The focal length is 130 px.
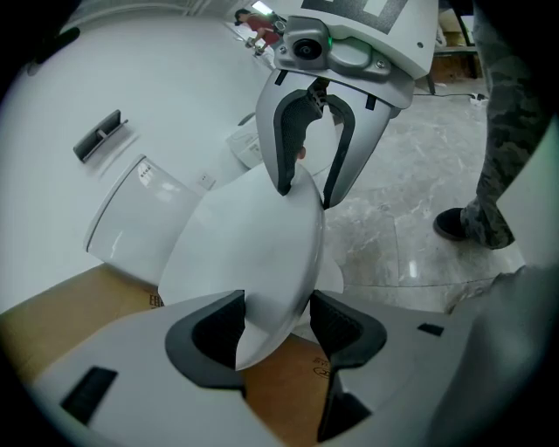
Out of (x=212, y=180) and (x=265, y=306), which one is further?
(x=212, y=180)

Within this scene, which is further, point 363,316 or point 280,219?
point 280,219

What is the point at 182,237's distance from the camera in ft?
1.187

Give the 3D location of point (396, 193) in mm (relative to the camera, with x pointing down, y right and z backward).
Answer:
(-130, 485, -435)

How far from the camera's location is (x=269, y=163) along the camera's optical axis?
120 millimetres

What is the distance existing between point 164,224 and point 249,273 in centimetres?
42.0

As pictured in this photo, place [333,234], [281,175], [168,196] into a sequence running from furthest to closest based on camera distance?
1. [333,234]
2. [168,196]
3. [281,175]

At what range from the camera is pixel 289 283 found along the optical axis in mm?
92

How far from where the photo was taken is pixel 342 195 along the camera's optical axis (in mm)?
111

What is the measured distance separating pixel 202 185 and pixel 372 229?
0.883m

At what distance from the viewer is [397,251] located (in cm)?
35.3

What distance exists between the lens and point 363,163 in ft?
0.299

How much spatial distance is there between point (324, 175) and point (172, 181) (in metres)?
0.780

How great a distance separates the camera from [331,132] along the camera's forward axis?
0.654 metres

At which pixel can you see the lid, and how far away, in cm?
(254,254), 12.0 cm

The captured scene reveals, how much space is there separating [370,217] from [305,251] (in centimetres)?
51.2

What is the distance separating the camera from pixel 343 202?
58.7 cm

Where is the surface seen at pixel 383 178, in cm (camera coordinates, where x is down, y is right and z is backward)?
(-21.4, 48.5, -50.0)
